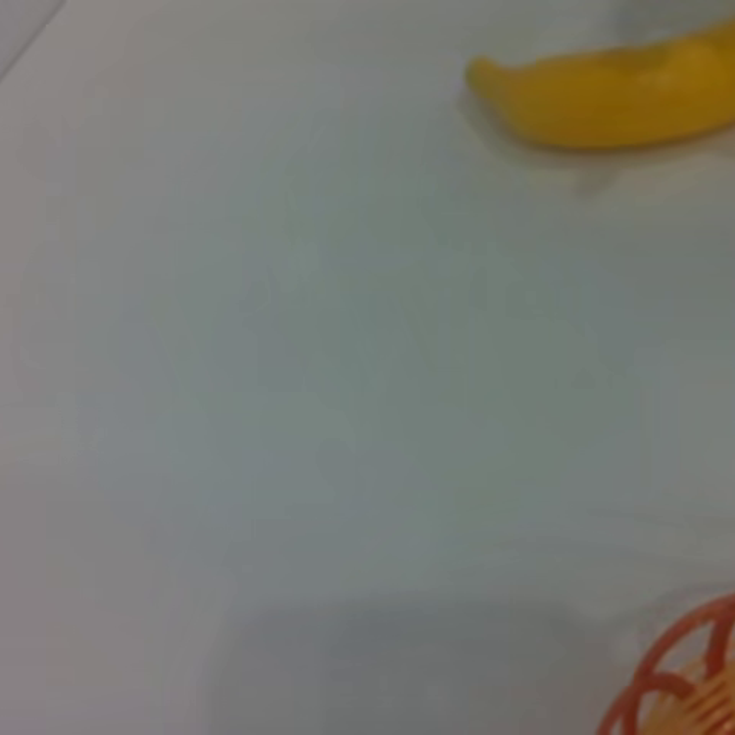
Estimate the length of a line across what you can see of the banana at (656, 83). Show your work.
Real size ≈ 3.6 cm
Edges: (649, 45), (668, 140)
Size in the image = √((668 − 649)² + (140 − 45)²) = 97 px
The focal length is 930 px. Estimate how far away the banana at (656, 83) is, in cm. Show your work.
Depth = focal length × real size ÷ size in the image = 930 × 3.6 ÷ 97 = 34.5 cm
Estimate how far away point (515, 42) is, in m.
0.437
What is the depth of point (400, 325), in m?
0.335
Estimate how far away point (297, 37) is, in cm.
47.7
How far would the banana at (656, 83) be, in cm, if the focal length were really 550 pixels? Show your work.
Depth = focal length × real size ÷ size in the image = 550 × 3.6 ÷ 97 = 20.4 cm
